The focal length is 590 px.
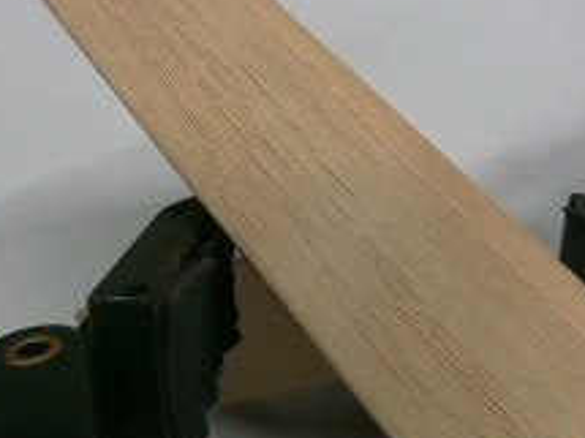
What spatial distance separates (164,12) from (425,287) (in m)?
0.060

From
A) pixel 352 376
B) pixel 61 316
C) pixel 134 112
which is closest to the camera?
pixel 352 376

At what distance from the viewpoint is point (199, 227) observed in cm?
8.9

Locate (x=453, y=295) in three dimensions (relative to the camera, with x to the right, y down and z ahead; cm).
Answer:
(1.8, 0.9, 6.6)

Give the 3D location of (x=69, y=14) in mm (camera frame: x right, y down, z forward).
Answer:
(-36, -33, 98)

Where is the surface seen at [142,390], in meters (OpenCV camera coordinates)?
(-0.018, 0.021, 0.073)

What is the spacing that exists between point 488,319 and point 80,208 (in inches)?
7.19

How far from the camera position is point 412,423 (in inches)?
2.42

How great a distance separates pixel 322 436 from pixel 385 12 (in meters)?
0.223

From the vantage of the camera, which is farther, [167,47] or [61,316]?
[61,316]

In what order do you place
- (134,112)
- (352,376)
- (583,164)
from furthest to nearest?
(583,164) > (134,112) > (352,376)

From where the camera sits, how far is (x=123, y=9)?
0.096 meters

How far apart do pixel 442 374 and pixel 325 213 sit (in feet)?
0.079

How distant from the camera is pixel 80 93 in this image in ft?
0.820

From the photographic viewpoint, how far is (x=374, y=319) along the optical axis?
6.7 cm

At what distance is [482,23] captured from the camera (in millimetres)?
311

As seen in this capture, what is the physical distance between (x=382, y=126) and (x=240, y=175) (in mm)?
21

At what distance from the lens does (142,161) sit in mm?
231

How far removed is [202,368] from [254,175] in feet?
0.097

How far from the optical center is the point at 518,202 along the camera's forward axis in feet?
0.769

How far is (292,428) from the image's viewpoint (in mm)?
173

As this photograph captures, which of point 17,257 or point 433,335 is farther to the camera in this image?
point 17,257

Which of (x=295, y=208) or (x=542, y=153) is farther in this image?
(x=542, y=153)
